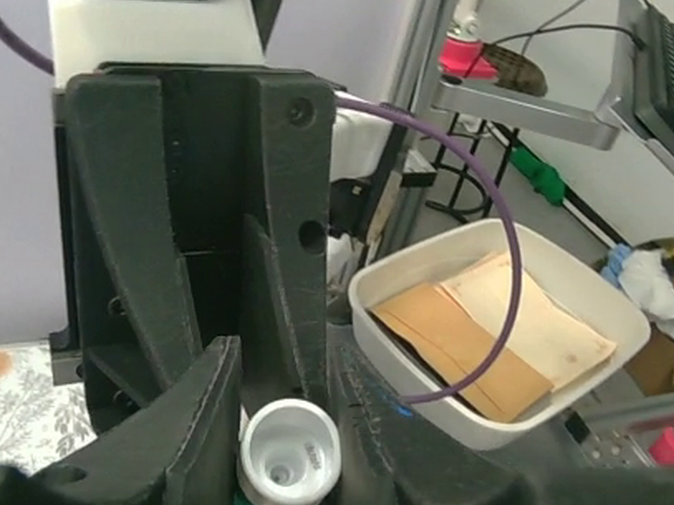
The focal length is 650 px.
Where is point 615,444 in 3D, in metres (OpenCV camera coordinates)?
(0.335, 0.232, 0.797)

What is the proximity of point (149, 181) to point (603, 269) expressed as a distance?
2345 mm

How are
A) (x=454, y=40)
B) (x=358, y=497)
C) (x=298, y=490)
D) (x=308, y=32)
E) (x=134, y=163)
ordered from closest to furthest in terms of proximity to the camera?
(x=358, y=497) → (x=298, y=490) → (x=134, y=163) → (x=308, y=32) → (x=454, y=40)

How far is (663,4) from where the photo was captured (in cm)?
251.2

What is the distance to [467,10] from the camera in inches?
56.40

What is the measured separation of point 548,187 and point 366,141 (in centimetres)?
266.3

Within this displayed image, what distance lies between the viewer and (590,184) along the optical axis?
2.840m

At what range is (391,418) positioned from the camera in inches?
3.75

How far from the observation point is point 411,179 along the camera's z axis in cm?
113.7

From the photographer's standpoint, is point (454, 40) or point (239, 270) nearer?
point (239, 270)

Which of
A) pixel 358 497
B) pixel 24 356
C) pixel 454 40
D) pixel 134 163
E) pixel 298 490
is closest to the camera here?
pixel 358 497

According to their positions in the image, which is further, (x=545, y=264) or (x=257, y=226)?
(x=545, y=264)

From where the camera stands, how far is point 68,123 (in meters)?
0.147

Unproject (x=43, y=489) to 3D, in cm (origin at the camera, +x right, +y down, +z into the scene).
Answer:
(-1.8, 1.4, 3.7)

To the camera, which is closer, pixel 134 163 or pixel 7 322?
pixel 134 163

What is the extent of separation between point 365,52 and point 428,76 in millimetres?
71

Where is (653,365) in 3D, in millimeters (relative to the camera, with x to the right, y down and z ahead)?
(938, 336, 1978)

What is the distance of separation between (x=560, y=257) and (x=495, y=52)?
1232 millimetres

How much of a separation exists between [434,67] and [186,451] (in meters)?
0.653

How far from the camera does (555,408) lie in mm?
706

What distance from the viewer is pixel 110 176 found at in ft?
0.490

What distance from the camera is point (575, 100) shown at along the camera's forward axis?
2815mm

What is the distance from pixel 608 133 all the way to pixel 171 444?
728 mm
